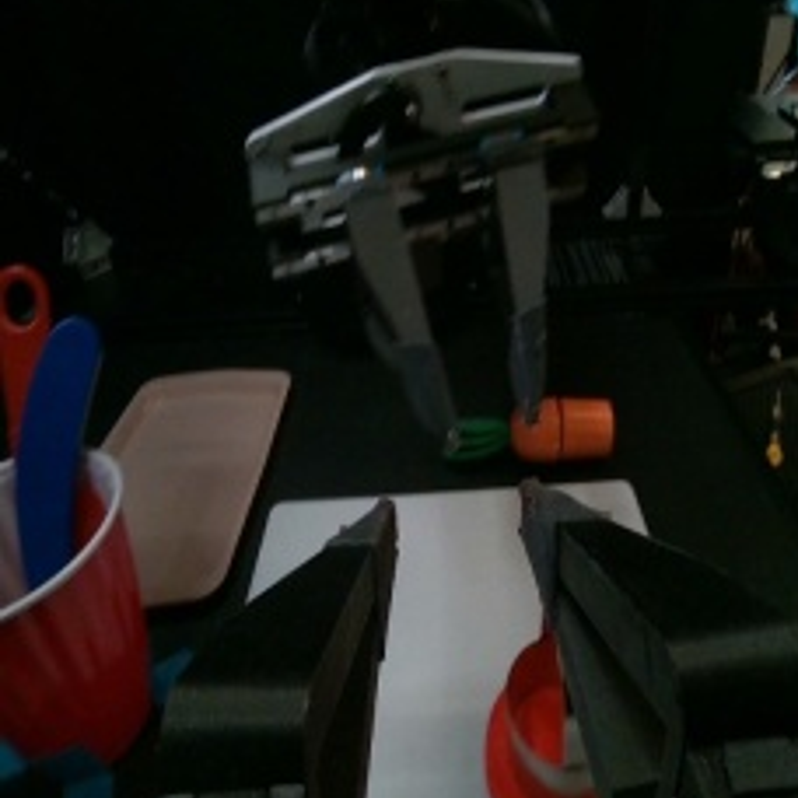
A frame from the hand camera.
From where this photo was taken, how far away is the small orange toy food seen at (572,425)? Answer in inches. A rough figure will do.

16 inches or so.

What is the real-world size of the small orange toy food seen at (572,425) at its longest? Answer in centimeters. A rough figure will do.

7 centimeters.

